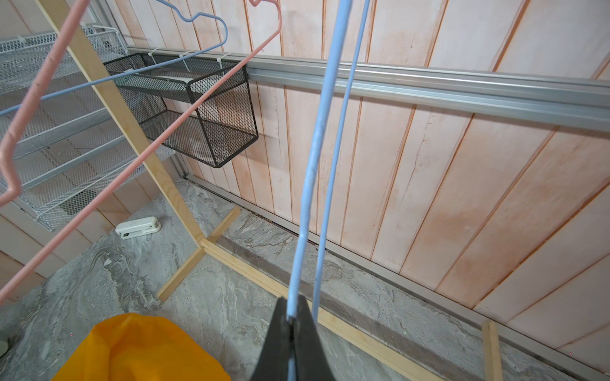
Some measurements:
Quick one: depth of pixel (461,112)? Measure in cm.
Roughly 27 centimeters.
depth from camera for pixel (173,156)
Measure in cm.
Depth: 75 centimeters.
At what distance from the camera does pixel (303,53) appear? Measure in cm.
The depth is 33 centimeters.
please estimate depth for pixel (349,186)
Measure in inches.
It's 17 inches away.
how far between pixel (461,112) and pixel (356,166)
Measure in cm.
17 centimeters or so.
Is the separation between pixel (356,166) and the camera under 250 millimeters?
no
